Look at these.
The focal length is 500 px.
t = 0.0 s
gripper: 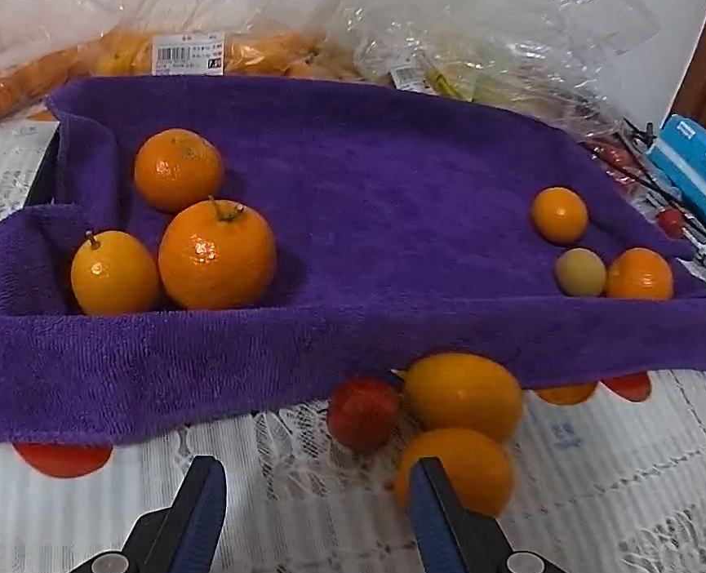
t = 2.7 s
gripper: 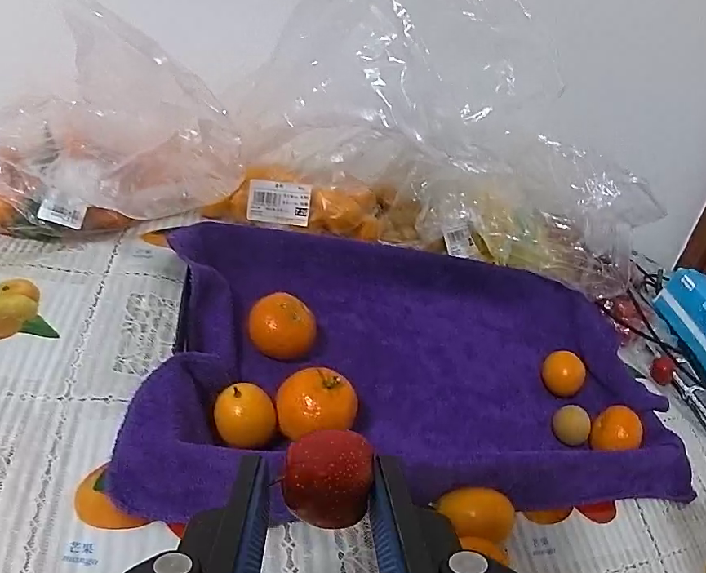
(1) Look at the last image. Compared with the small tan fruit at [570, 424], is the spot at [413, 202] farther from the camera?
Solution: yes
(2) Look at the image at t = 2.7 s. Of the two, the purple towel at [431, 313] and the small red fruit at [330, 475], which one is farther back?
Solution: the purple towel
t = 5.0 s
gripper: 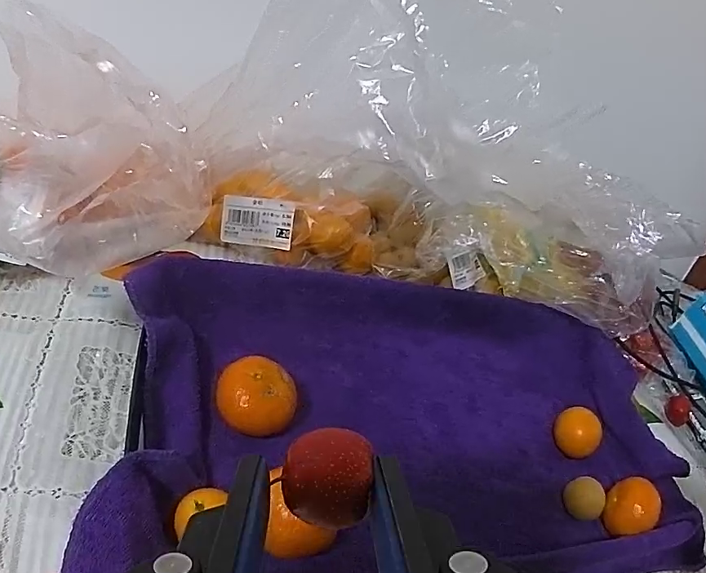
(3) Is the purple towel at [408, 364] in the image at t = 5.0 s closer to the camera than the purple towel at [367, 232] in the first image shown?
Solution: no
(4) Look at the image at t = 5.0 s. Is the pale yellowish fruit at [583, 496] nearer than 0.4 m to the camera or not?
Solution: yes
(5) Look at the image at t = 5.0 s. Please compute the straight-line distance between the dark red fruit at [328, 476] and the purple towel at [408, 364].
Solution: 0.232 m
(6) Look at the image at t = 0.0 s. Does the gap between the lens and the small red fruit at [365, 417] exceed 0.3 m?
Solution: no
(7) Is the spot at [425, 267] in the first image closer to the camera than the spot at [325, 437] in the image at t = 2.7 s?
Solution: no
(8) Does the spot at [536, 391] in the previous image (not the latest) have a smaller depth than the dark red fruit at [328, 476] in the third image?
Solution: no
